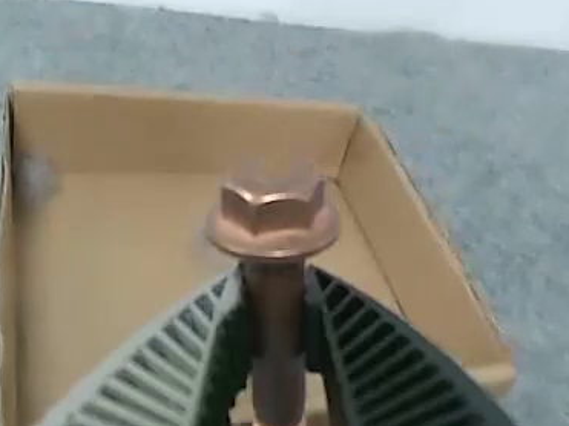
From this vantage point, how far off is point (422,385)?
It's roughly 96 mm from the lens.

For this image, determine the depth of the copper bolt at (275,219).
The camera is 110 mm from the copper bolt at (275,219).

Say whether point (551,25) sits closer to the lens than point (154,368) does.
no

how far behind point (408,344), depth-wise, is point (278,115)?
I'd say 271 mm.

